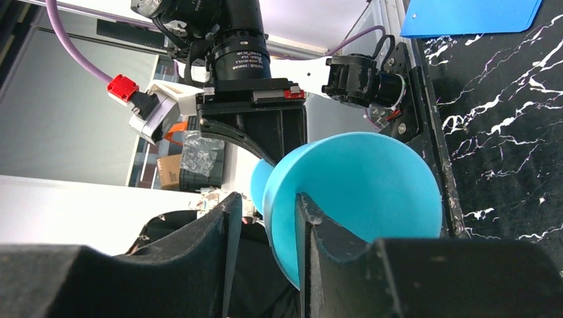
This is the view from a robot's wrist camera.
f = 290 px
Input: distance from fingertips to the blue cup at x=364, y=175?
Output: 54 millimetres.
